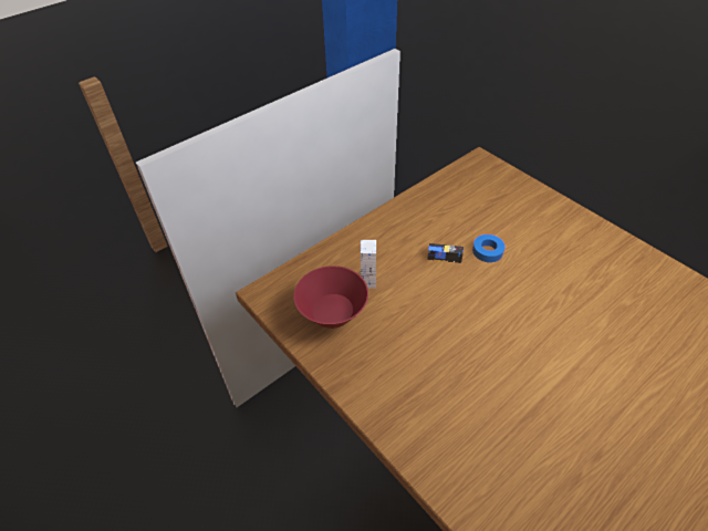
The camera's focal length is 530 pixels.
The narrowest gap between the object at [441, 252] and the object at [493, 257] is 26 mm.
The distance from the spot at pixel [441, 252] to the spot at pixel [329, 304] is 249 mm.
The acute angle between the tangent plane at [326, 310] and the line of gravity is 90°.
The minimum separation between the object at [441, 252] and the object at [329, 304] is 164 mm.
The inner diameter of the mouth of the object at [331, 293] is 129 mm.
